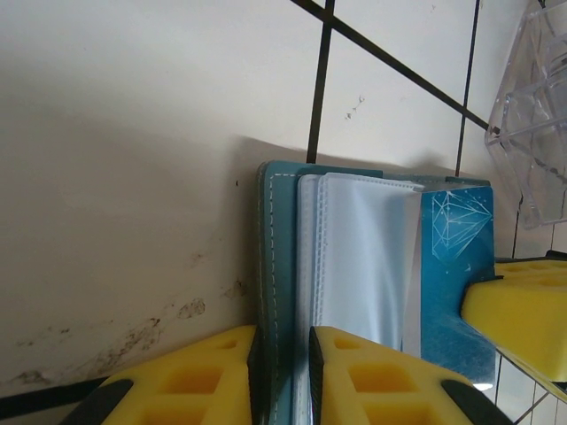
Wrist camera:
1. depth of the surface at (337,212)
It's roughly 9.5 cm from the lens.
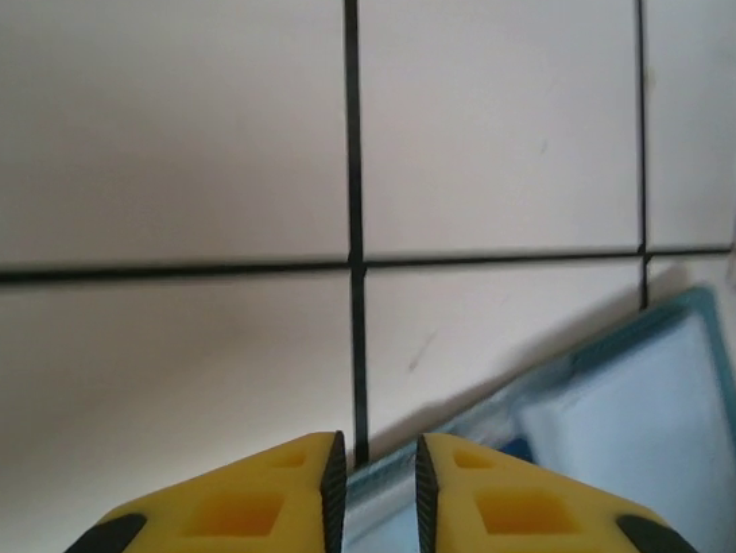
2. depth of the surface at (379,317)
It's roughly 13.1 cm from the lens.
